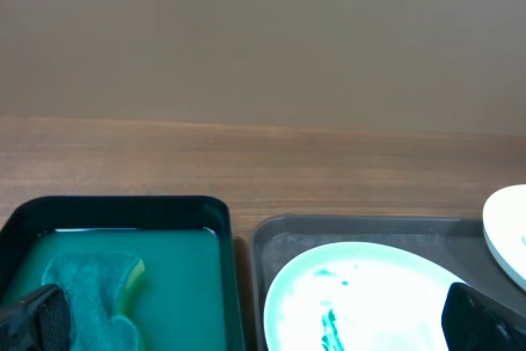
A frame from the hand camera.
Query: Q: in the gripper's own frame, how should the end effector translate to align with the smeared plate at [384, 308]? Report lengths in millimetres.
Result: 103 millimetres to the right and 163 millimetres down
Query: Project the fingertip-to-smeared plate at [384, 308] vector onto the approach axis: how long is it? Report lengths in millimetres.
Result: 155 millimetres
